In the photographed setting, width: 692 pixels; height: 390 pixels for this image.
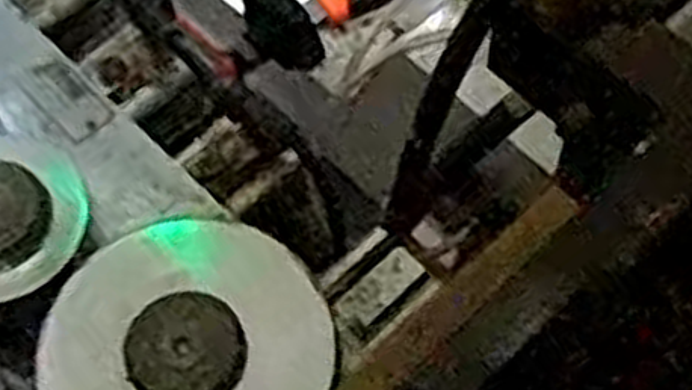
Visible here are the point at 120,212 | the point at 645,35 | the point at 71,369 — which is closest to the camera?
the point at 71,369

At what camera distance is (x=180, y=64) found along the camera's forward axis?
53.5cm

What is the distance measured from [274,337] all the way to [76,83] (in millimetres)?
201

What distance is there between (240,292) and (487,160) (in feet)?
0.634

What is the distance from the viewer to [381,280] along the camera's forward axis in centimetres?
48.1

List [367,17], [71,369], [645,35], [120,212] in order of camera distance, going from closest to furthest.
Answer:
[71,369] → [645,35] → [120,212] → [367,17]

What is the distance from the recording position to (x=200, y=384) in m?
0.369

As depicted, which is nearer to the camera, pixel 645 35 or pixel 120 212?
pixel 645 35

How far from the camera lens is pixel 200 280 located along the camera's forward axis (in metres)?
0.387

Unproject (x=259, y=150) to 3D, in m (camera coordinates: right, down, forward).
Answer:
(-0.038, -0.020, 0.513)

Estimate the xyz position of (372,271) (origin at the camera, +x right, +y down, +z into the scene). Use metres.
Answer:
(0.011, 0.032, 0.484)

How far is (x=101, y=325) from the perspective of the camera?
15.00 inches

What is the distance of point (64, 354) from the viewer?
0.379m

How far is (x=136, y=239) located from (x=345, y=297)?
0.112m

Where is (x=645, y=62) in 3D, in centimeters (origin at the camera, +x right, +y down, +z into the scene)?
(10.9, -4.8, 42.4)

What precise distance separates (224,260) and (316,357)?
4.6 centimetres

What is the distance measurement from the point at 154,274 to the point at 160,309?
1.4 centimetres

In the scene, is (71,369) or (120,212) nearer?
(71,369)

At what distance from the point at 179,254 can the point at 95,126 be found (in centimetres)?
13.9

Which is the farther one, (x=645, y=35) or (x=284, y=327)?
(x=645, y=35)

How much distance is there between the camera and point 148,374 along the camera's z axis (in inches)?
14.63

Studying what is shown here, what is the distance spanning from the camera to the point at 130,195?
19.44 inches

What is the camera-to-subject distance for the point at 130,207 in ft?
1.614
